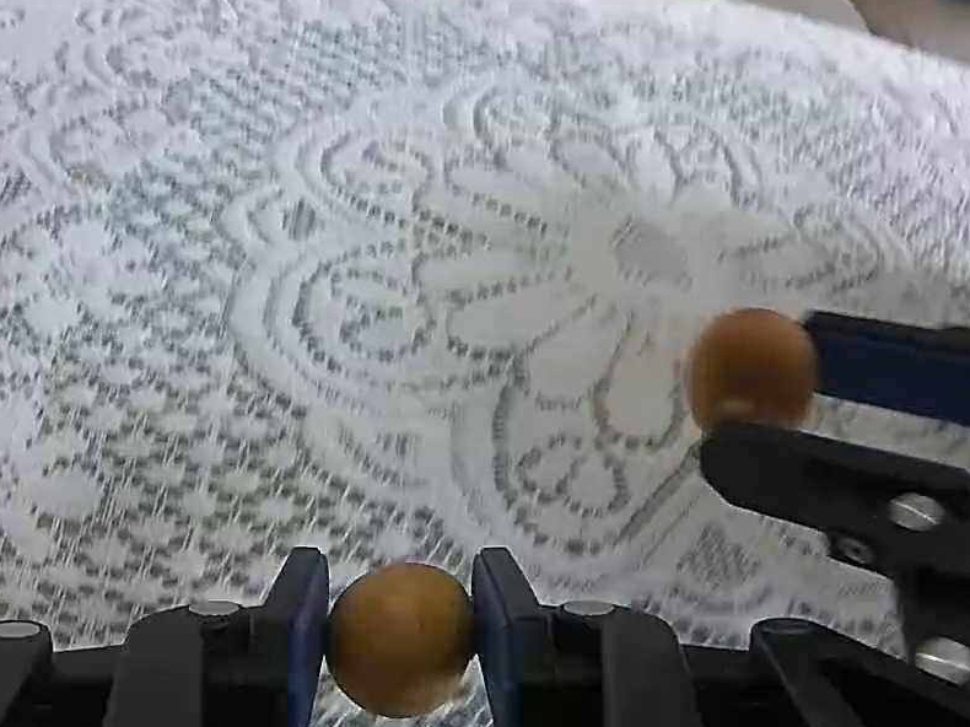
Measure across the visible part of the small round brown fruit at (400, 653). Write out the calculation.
Real size ≈ 2.4 cm
Edges: (400, 563), (400, 719)
Apparent size = 719 - 563 = 156 px
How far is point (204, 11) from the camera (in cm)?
38.2
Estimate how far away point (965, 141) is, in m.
0.422
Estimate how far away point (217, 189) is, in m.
0.285
